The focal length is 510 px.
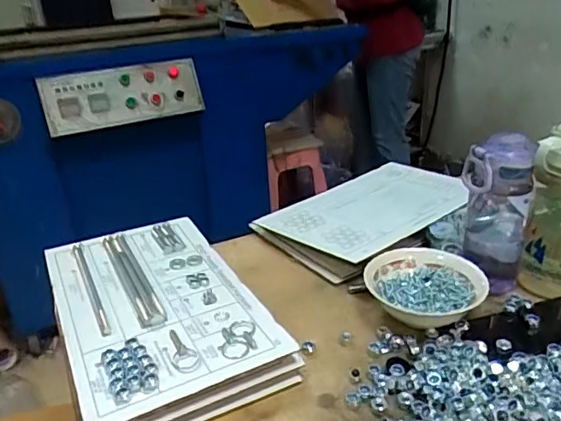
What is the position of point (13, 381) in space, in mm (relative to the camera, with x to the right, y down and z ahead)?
(-823, 525, 1580)

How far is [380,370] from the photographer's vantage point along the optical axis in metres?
0.564

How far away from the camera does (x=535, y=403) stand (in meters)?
0.481

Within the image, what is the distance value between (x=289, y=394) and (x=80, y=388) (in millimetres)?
217

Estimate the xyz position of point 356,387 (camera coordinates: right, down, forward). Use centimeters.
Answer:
(8.2, 19.1, 55.4)

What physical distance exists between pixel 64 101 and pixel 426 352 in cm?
124.1

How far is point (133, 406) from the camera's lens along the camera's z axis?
1.625 ft

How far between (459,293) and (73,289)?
0.504 meters

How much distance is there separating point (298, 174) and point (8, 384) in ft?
4.481

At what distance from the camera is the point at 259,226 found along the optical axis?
860 mm

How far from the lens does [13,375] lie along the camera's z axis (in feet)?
5.429

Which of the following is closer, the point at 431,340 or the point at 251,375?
the point at 251,375

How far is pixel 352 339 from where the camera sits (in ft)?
2.067

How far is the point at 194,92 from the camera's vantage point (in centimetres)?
168.0

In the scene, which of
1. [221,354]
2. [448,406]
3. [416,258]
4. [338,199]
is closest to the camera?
[448,406]

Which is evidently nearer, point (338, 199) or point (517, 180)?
point (517, 180)

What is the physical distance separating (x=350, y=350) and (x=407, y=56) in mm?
2083

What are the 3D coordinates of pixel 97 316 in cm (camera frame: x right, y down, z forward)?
(-22.4, 12.9, 62.6)

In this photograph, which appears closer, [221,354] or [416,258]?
[221,354]

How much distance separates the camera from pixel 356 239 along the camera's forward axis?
2.641ft

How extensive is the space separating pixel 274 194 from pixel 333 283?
1594mm

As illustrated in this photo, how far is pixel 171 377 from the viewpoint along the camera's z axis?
52.5 cm

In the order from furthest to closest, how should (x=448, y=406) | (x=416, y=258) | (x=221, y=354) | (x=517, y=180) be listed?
(x=416, y=258)
(x=517, y=180)
(x=221, y=354)
(x=448, y=406)
